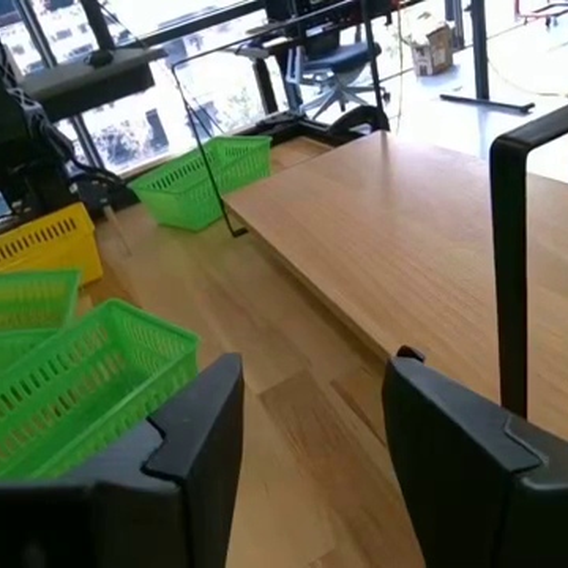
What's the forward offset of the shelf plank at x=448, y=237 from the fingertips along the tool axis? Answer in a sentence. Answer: Moving straight along its axis, the tool tip reaches the level of the shelf plank at x=448, y=237 after 9.5 inches.
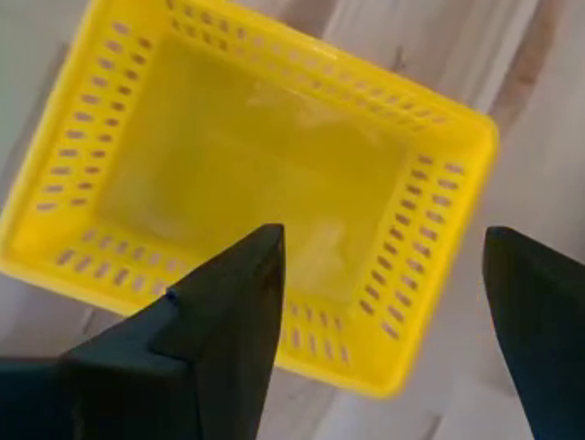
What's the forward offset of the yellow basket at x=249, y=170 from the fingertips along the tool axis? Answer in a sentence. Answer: Moving straight along its axis, the tool tip reaches the level of the yellow basket at x=249, y=170 after 5.3 inches.
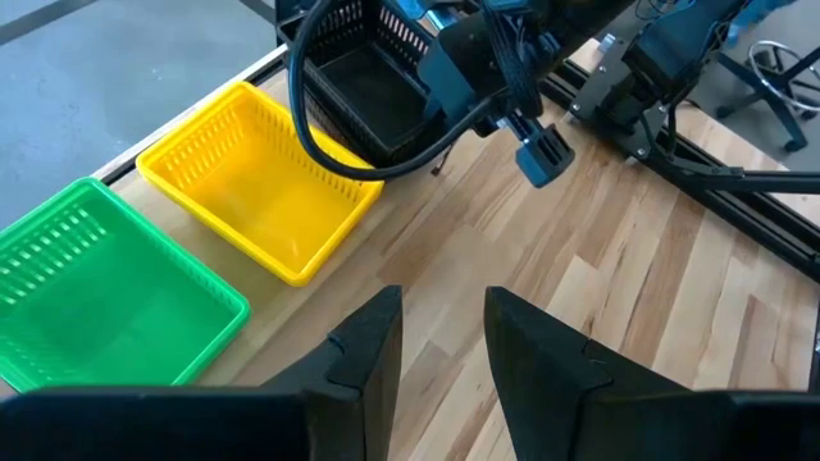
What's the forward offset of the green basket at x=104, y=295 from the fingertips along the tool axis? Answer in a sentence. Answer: Moving straight along its axis, the tool tip reaches the level of the green basket at x=104, y=295 after 7.4 inches.
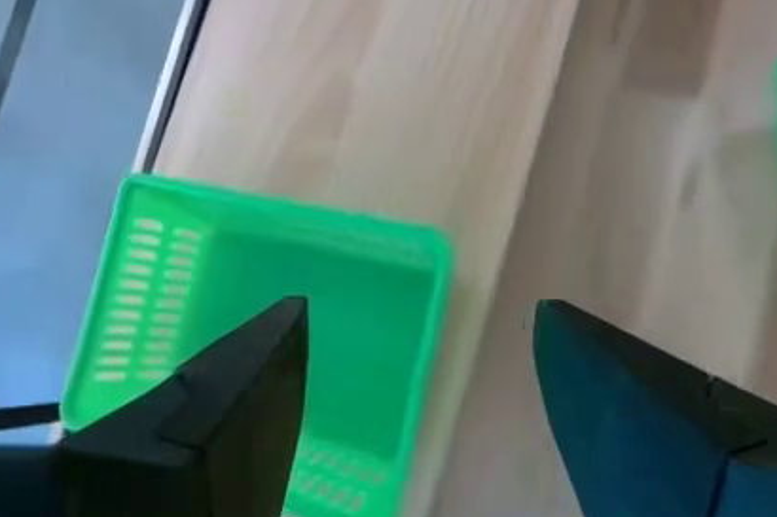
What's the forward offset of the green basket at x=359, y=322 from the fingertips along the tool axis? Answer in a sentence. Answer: Moving straight along its axis, the tool tip reaches the level of the green basket at x=359, y=322 after 6.2 inches.
